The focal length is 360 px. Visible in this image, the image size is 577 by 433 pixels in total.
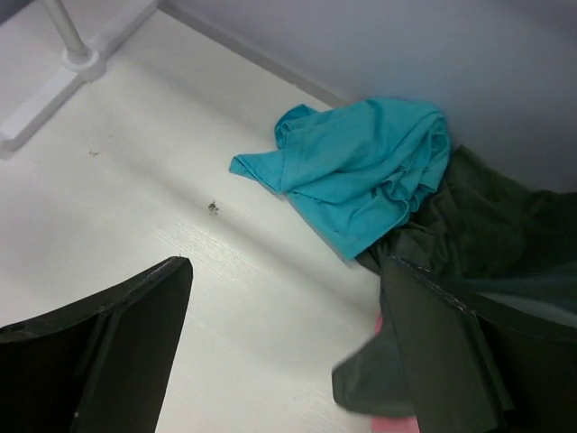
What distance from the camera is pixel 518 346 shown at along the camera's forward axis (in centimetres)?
6.1

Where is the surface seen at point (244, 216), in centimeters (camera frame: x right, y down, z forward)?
(-5.8, 0.3, 51.2)

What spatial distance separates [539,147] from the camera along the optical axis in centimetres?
49.0

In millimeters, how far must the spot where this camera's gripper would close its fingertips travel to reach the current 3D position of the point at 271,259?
347

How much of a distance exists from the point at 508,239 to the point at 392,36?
13.45 inches

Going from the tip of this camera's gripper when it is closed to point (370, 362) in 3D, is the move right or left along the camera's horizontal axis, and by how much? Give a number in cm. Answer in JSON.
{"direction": "right", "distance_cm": 5.6}

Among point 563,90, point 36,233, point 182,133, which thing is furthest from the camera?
point 182,133

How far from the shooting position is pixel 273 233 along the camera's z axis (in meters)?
0.507

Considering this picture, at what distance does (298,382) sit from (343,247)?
18.2cm

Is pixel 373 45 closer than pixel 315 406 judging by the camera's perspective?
No

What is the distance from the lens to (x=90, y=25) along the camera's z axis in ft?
1.998

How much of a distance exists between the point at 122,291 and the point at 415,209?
18.92 inches

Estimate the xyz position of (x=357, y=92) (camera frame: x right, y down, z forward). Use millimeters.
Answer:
(120, -203, 587)

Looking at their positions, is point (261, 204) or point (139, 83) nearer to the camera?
point (261, 204)

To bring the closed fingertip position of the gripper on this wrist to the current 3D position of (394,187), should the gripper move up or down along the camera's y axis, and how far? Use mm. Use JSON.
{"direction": "up", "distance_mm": 61}

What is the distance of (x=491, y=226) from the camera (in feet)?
1.762

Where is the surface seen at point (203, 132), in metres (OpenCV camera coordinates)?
(-0.128, -0.130, 0.555)

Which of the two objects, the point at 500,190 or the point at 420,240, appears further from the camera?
the point at 500,190

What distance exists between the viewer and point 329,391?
44.0 cm

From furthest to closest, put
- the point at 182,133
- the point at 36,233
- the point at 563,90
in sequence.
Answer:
1. the point at 182,133
2. the point at 36,233
3. the point at 563,90

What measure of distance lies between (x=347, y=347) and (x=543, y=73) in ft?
1.338

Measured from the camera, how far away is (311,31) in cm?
53.9

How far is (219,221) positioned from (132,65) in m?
0.317

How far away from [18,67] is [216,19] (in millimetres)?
331

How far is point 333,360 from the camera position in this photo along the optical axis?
454 millimetres

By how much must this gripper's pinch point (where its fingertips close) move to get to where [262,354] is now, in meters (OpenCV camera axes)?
(-0.029, 0.156, 0.299)

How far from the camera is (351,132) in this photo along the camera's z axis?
53.4 centimetres
